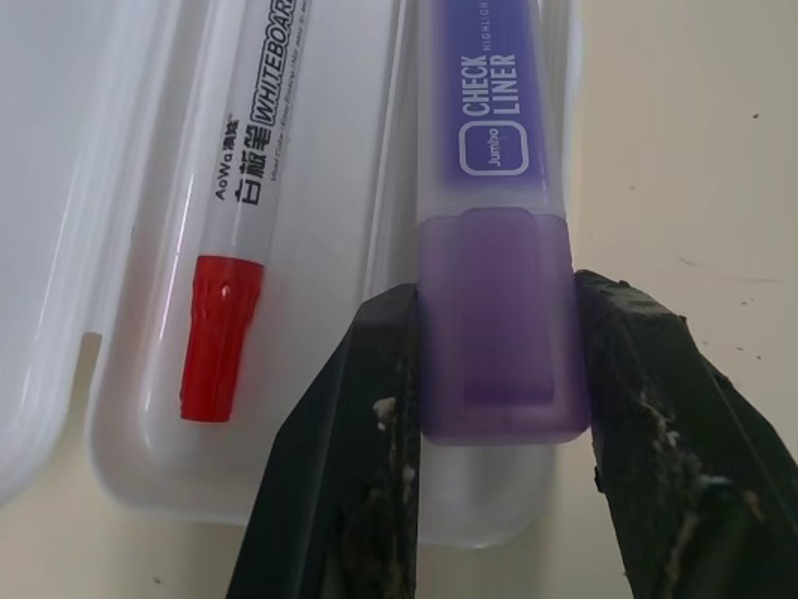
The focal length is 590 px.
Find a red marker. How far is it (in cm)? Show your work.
Pixel: (234, 252)
Edge pixels: (221, 146), (281, 157)
Size in the image = sqrt((281 - 221)**2 + (157 - 146)**2) = 61 px
True size ~ 1.2 cm
Depth = focal length * true size / size in the image = 590 * 1.2 / 61 = 11.6 cm
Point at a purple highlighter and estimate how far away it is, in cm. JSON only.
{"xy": [503, 376], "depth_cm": 8.5}
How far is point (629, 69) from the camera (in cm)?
14.3
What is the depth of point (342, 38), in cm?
13.9
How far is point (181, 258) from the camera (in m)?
0.12
